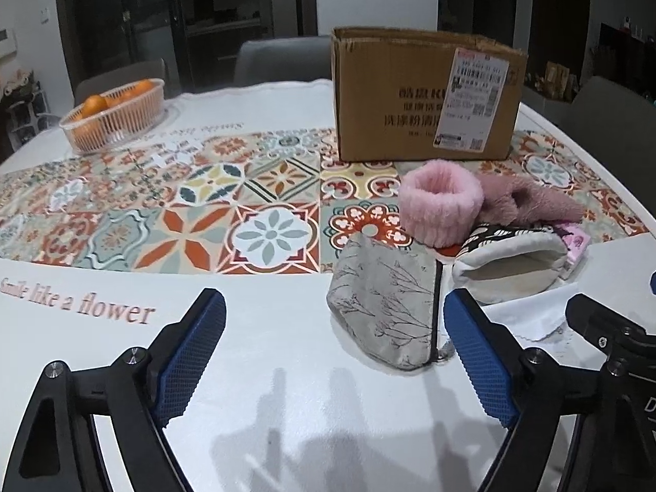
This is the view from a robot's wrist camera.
| which nearer the cardboard box at (390, 75) vs the grey fabric pouch at (384, 292) | The grey fabric pouch. |
| the fluffy pink scrunchie at (441, 195) distance to camera | 9.4in. |
